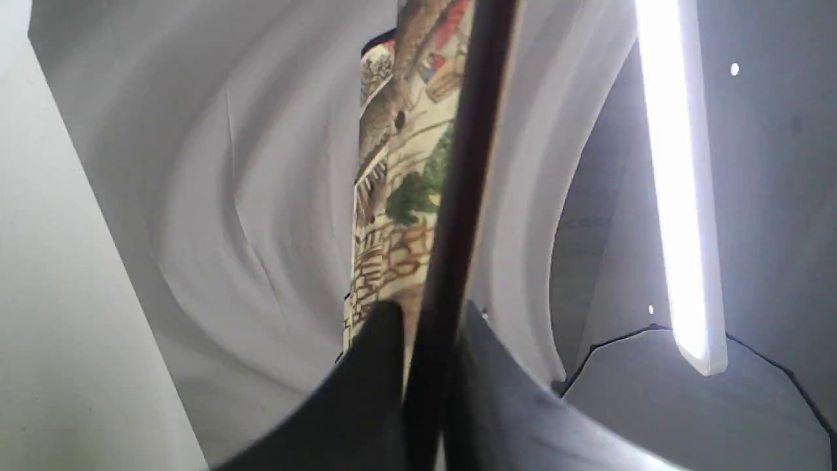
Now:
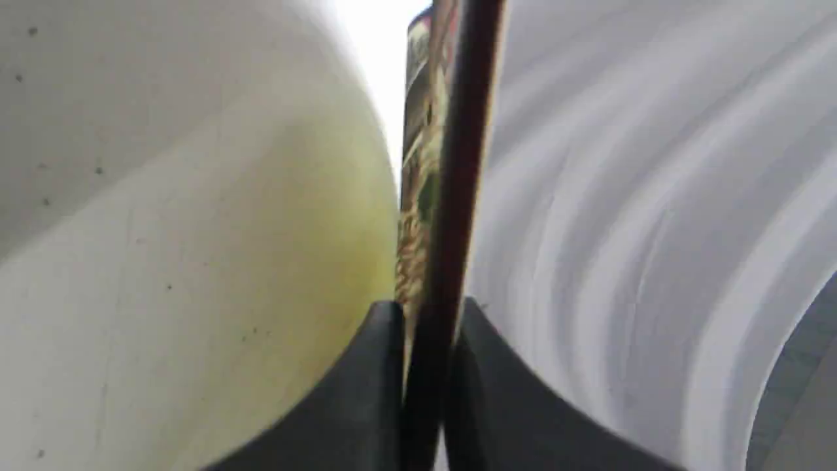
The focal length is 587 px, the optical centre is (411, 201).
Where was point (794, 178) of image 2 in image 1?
[523, 92]
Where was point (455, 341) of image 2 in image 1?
on the gripper
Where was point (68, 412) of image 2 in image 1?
out of view
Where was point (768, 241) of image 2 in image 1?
[516, 151]
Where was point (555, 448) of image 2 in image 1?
on the gripper
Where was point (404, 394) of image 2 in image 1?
on the gripper
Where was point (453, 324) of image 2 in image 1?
on the gripper
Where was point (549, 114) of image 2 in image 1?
[297, 76]
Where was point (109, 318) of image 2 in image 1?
out of view
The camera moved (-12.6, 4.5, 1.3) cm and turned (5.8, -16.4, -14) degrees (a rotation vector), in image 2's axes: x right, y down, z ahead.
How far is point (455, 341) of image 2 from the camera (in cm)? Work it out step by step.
Match in image 1: it moves with the camera, so can't triangulate
Estimated depth ≈ 9.8 cm
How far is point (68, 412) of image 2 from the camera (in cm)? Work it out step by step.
Match in image 1: out of view, so can't triangulate
Estimated depth ≈ 12.7 cm
